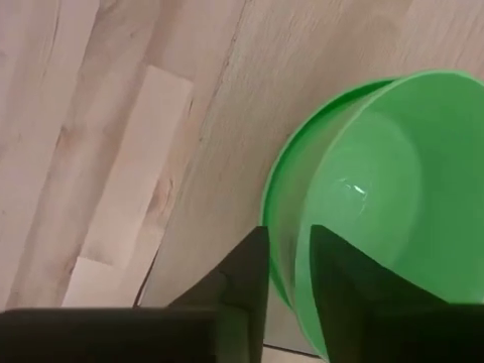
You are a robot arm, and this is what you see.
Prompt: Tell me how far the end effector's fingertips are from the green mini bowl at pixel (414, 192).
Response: around 0.104 m

